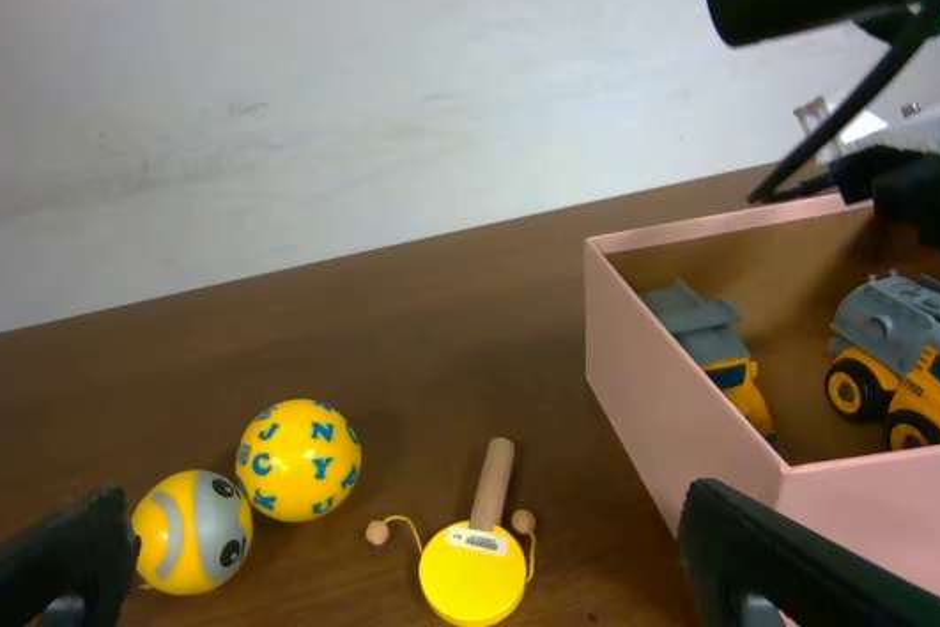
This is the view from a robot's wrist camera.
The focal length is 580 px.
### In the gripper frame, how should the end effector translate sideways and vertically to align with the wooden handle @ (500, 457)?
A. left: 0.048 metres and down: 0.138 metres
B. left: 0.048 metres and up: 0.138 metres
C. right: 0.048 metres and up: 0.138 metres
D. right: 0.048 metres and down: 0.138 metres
D

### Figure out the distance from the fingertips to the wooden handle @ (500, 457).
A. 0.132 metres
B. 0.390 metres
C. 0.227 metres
C

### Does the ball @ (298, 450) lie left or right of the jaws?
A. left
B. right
A

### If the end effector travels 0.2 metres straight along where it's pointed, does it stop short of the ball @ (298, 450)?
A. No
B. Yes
A

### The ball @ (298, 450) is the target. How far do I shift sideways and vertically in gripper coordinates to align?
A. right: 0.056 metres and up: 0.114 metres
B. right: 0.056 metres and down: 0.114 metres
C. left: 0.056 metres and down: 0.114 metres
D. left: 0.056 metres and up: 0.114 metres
C

